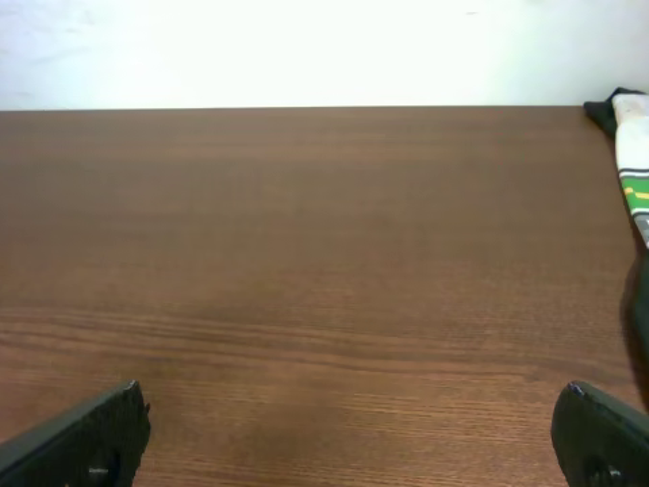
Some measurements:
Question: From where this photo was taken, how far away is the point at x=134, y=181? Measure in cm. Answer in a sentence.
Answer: The camera is separated from the point at x=134, y=181 by 48.9 cm.

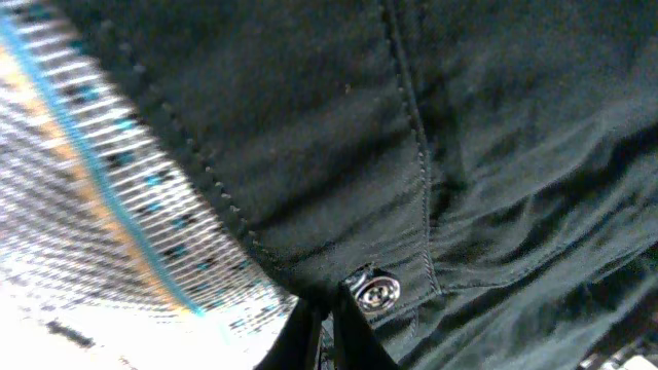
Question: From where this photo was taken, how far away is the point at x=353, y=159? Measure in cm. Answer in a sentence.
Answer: The camera is separated from the point at x=353, y=159 by 8.7 cm.

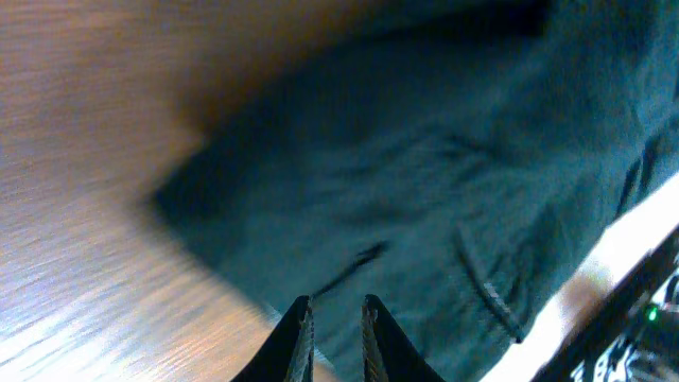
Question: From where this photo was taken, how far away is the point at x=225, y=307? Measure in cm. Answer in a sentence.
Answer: The camera is separated from the point at x=225, y=307 by 14.9 cm.

